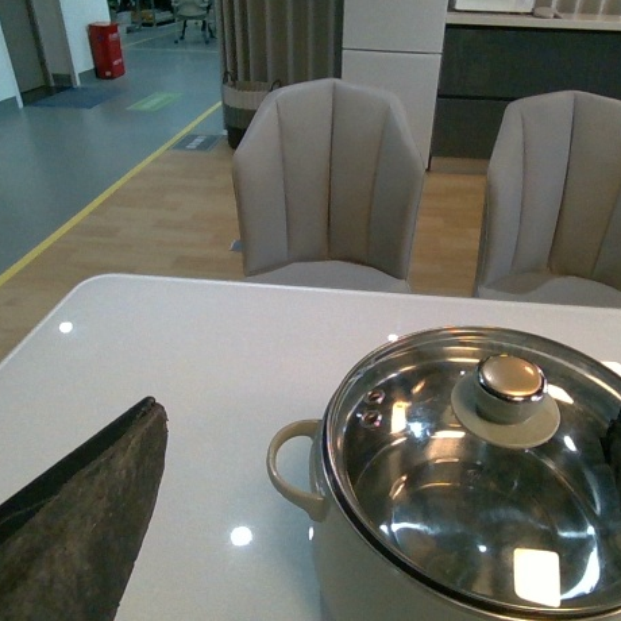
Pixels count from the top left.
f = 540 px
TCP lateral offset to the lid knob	right: 3.9 inches
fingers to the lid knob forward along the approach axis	7.1 inches
